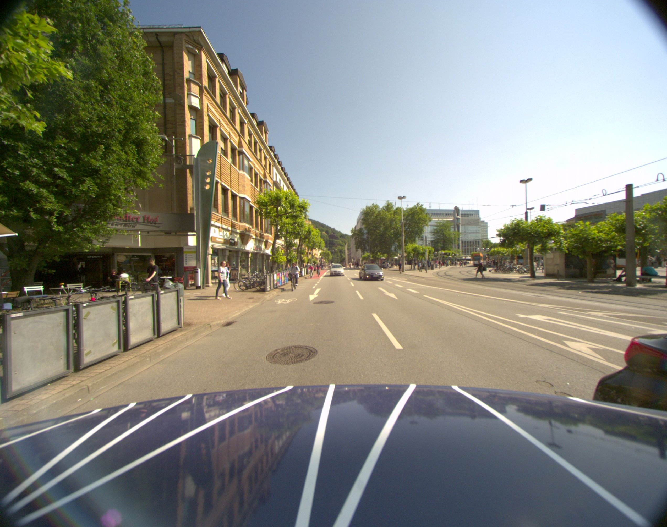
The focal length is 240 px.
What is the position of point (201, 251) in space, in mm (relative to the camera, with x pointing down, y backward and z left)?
(-697, -14205, 7901)

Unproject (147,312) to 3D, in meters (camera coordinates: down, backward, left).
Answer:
(0.95, -4.62, 3.63)

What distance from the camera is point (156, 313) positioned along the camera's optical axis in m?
4.88

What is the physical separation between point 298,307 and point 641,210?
73.4ft

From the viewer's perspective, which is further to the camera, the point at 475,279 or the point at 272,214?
the point at 475,279

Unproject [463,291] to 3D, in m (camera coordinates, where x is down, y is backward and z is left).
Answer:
(1.53, -13.16, -7.17)

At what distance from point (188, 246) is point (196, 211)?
7.34 feet

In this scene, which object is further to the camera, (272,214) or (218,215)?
(272,214)

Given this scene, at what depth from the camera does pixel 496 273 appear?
2882cm

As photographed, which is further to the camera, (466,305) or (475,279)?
(475,279)

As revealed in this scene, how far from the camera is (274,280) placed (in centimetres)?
1428

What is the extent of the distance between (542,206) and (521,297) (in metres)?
7.32

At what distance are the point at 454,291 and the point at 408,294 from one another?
3.26m

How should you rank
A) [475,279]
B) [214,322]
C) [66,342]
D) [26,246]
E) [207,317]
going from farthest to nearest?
[475,279] > [26,246] > [207,317] > [214,322] > [66,342]

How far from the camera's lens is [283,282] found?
17004 mm

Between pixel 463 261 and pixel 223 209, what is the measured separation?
74.8 meters

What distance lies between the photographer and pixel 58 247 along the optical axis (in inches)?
335

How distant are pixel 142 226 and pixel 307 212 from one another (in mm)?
11262

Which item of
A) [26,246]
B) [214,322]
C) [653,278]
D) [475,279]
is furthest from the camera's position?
[475,279]

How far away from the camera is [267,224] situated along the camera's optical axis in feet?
93.6

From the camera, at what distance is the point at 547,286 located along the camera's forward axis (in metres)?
15.9

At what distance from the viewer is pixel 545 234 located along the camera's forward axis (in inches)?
801

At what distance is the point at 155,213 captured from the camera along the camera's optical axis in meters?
15.2
